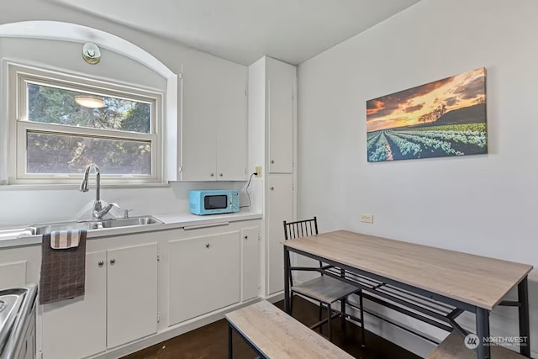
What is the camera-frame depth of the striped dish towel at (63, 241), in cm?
171.2
